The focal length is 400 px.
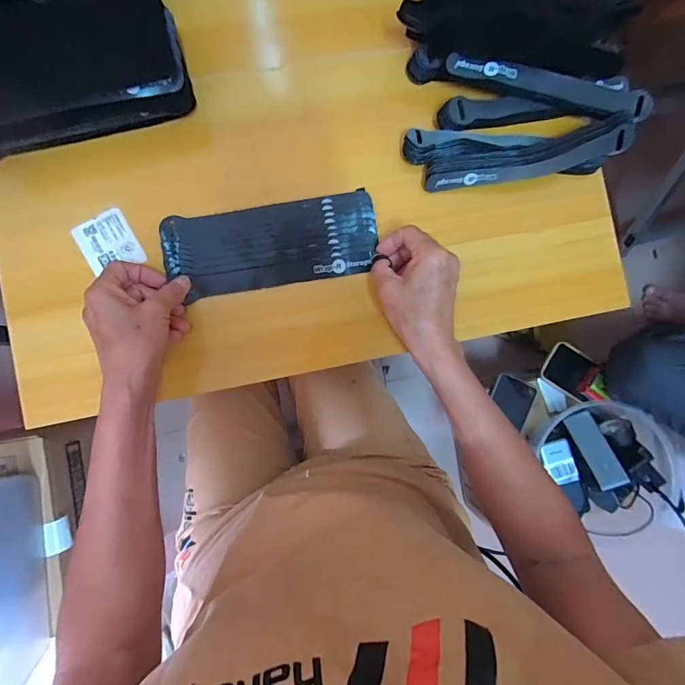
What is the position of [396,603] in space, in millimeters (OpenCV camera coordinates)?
(31, 151, 233)

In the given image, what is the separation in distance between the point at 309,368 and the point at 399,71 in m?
0.313

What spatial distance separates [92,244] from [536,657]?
451mm

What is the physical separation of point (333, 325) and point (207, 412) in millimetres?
189

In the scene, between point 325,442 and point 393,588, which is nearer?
point 393,588

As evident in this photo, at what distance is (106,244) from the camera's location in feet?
1.247

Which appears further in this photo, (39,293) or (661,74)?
(661,74)

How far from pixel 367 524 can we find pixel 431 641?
0.365 ft

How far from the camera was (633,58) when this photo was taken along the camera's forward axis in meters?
1.097

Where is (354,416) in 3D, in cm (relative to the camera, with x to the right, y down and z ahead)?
(1.4, 8.6, 47.0)

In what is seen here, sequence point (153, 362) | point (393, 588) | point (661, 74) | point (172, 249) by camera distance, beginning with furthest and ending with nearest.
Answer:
point (661, 74) → point (172, 249) → point (153, 362) → point (393, 588)

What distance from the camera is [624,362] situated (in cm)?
64.4

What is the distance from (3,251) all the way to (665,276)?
4.004 feet

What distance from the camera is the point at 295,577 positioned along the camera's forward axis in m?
0.276

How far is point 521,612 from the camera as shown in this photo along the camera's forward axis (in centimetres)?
23.1

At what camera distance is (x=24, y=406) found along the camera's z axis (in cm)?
36.7

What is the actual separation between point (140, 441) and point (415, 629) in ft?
0.751

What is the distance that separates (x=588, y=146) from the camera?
382 millimetres

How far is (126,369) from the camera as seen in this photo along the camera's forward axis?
0.298 m

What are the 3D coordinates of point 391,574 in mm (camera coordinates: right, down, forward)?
(31, 148, 257)

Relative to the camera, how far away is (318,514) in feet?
1.126

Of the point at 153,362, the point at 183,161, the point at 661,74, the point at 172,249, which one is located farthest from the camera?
the point at 661,74

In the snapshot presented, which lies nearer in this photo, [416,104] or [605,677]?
[605,677]
